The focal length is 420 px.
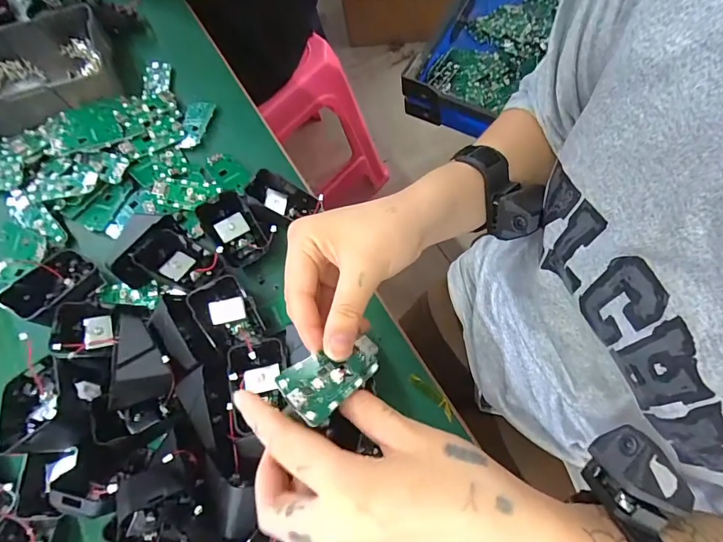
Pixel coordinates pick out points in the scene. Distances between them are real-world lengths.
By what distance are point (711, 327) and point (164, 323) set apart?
37.3 centimetres

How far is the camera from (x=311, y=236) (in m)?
0.26

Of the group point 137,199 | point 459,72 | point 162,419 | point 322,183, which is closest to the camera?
point 162,419

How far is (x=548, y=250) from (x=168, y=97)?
44.8cm

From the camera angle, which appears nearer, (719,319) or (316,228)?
(719,319)

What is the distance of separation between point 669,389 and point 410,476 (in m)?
0.15

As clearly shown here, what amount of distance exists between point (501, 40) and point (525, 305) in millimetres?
609

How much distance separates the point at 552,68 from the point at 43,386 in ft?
1.49

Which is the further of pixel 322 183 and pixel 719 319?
pixel 322 183

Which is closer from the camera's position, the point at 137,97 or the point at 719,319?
the point at 719,319

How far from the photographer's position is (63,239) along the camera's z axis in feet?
1.43

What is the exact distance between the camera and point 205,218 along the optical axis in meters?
0.41

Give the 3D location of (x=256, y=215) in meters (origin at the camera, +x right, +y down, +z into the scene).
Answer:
(-0.098, -0.053, 0.408)

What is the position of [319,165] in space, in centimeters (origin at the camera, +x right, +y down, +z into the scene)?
(-13.2, -34.8, 139.2)

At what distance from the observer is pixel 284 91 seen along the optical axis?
848 mm

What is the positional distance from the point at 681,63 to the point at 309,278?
218 mm

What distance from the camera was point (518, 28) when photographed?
0.76 meters

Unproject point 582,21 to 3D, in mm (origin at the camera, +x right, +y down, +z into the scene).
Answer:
(143, -161, 255)

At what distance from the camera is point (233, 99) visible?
1.601 feet

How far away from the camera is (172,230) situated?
0.40 m

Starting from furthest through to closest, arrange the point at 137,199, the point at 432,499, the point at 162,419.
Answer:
1. the point at 137,199
2. the point at 162,419
3. the point at 432,499

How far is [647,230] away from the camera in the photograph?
21.0cm

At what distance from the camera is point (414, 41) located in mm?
1479
